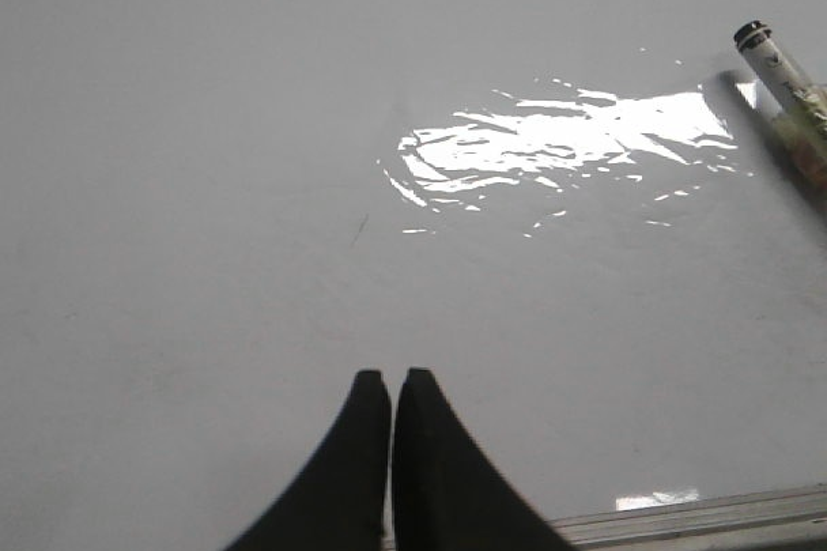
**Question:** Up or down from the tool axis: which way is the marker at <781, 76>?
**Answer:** The gripper should go up.

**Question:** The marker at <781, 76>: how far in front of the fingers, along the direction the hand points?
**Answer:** I'd say 0.197 m.

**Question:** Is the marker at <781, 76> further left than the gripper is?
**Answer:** No.

